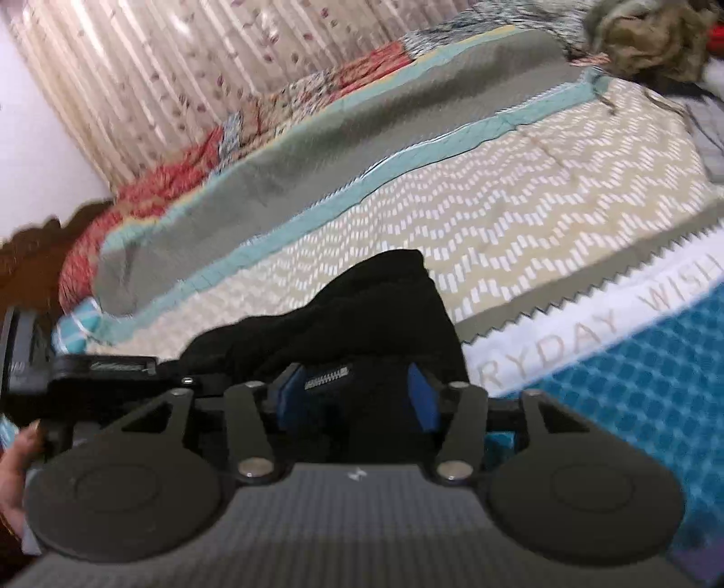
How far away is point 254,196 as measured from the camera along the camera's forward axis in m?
0.653

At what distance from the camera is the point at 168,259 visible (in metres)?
0.744

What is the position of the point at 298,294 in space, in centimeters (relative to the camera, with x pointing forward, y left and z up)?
(36.8, 6.6, -0.1)

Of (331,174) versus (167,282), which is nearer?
(331,174)

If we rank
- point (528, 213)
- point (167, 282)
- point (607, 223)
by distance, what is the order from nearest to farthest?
point (607, 223) < point (528, 213) < point (167, 282)

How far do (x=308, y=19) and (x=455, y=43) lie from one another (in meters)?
0.751

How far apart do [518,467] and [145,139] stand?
1.665 metres

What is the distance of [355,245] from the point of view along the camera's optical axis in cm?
36.6

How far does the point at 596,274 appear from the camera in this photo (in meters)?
0.170

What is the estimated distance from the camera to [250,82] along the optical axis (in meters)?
1.072

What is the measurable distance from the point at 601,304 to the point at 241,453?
7.48 inches

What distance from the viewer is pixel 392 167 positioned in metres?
0.450

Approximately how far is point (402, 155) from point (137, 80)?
4.438 ft

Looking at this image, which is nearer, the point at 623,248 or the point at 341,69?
the point at 623,248

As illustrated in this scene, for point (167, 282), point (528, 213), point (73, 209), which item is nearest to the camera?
point (528, 213)

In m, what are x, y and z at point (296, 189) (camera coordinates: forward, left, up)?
(0.617, 0.117, 0.199)

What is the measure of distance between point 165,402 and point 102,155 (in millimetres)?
1746

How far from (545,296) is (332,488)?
0.182 m

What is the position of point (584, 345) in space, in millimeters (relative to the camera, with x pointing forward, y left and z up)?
(149, -121, -28)

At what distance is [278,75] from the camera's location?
3.517 ft

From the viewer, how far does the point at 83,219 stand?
107.5 centimetres

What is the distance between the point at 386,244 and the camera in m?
0.327

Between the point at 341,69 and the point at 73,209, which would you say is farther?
the point at 73,209
